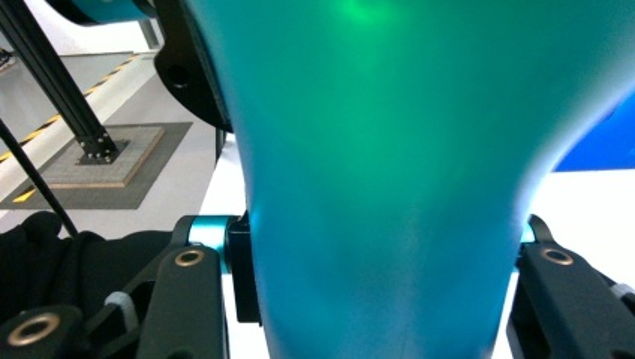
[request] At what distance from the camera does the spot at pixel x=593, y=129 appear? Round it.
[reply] 23 cm.
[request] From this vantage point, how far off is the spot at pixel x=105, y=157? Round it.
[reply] 147 cm.
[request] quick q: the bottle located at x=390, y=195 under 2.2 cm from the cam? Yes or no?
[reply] No.
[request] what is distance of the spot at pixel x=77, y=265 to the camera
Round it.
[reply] 30 cm.
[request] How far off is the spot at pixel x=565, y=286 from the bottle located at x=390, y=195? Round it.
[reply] 4 cm.
